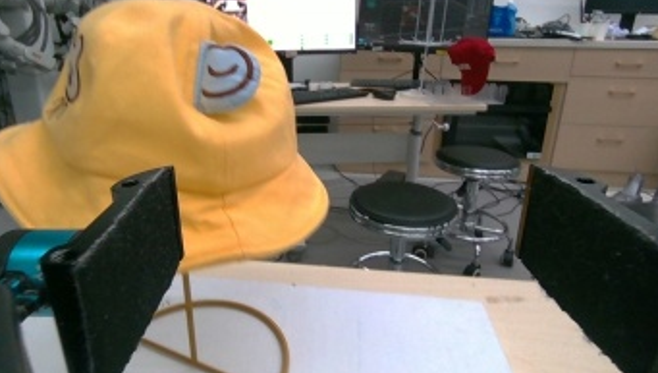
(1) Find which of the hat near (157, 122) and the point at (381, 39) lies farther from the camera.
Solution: The point at (381, 39) is further away.
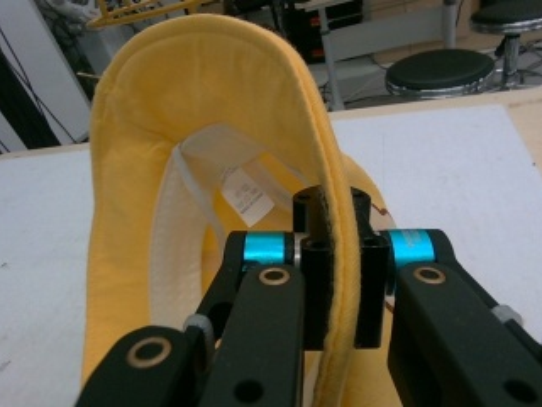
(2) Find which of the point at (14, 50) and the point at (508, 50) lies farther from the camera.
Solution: The point at (14, 50) is further away.
